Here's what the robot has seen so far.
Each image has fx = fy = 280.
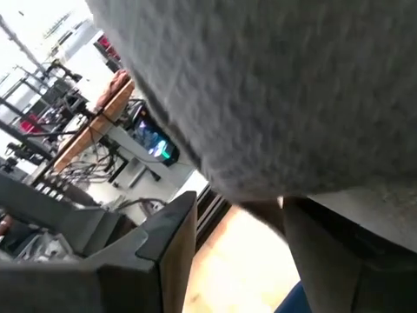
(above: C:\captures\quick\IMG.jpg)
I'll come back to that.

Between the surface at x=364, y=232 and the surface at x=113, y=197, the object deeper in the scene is the surface at x=113, y=197.
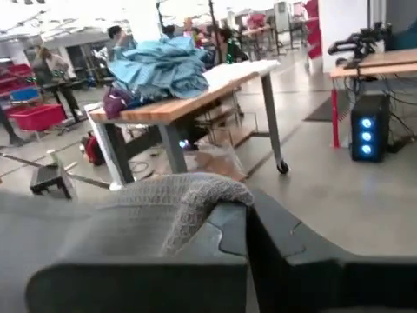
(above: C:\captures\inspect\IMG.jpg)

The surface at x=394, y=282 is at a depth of 3.4 centimetres.
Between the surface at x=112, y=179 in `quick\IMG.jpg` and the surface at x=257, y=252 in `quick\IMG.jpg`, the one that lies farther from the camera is the surface at x=112, y=179 in `quick\IMG.jpg`.
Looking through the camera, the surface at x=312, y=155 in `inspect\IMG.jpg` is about 289.0 centimetres away.
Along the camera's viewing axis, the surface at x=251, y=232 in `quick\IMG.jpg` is 38.9 centimetres out.
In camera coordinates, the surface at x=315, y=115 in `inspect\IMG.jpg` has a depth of 390.6 centimetres.
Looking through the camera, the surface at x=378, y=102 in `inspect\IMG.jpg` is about 246.5 centimetres away.
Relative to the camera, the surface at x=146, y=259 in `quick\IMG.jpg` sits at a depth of 5.8 centimetres.
